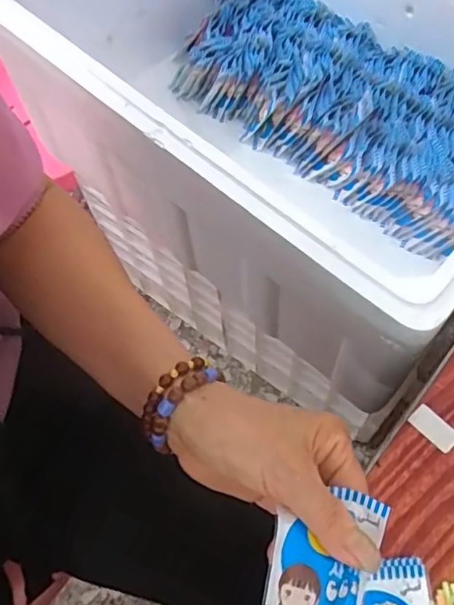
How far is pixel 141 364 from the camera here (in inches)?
12.88

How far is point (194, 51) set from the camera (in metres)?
0.698

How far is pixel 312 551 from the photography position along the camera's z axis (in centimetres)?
27.9

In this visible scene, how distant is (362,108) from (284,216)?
0.279 meters

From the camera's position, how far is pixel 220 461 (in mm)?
297

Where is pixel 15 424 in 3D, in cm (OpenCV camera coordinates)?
(-17.8, 10.3, 49.5)

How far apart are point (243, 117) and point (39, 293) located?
1.584 ft

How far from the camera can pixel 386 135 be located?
0.627 m

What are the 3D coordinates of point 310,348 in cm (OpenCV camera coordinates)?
(8.6, 4.7, 55.7)

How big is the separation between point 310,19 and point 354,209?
27.6cm

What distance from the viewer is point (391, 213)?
25.34 inches

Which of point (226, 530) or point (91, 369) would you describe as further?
point (226, 530)

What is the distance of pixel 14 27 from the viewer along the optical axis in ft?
1.784

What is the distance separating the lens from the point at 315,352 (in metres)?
0.554

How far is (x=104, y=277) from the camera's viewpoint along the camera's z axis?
36.3 centimetres

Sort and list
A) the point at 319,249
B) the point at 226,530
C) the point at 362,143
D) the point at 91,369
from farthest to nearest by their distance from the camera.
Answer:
the point at 362,143 > the point at 226,530 > the point at 319,249 > the point at 91,369

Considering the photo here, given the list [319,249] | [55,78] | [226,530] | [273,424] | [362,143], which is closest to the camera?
[273,424]

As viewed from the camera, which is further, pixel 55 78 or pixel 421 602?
pixel 55 78

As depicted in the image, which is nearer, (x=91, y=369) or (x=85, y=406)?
(x=91, y=369)

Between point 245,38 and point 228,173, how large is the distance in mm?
352

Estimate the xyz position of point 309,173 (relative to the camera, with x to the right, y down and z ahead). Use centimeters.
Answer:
(10.9, -17.0, 70.3)

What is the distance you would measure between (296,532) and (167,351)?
121 millimetres

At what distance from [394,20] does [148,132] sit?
408 mm
